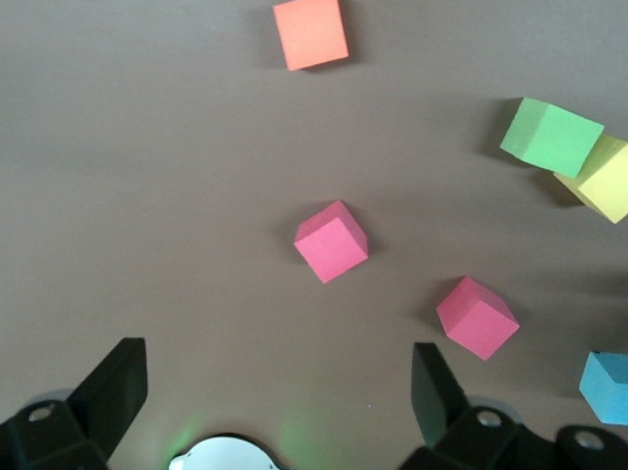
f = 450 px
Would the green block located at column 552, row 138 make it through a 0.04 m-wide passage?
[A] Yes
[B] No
[B]

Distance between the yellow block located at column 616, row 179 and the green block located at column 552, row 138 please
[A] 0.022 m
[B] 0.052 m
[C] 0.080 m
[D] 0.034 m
[C]

